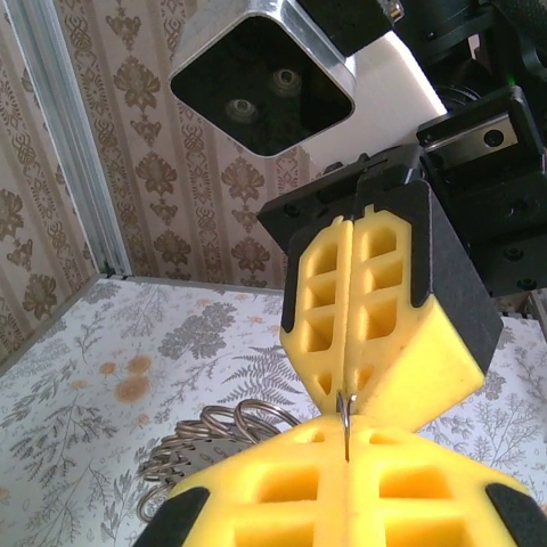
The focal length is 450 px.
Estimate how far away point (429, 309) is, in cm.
10.6
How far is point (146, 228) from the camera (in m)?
0.758
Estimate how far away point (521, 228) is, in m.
0.150
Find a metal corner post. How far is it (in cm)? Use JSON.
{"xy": [34, 19], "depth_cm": 57.1}
